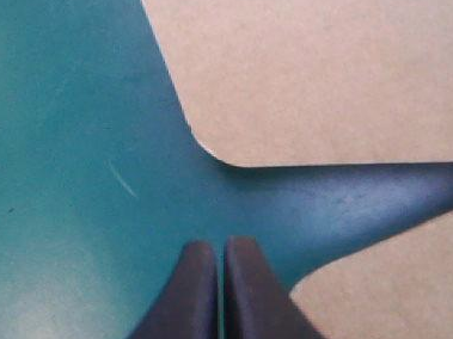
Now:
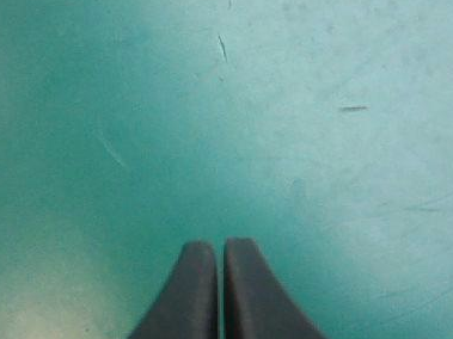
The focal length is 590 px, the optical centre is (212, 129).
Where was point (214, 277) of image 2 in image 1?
on the gripper
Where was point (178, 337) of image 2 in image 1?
on the gripper
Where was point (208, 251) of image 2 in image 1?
on the gripper
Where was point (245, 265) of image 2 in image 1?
on the gripper
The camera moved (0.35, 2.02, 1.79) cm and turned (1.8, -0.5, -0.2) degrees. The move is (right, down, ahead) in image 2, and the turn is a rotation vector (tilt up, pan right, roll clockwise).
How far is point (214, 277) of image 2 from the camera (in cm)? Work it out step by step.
In image 1: it moves with the camera, so can't triangulate
Estimated depth ≈ 10.1 cm
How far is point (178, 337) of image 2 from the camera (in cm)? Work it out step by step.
In image 1: it moves with the camera, so can't triangulate
Estimated depth ≈ 8.1 cm
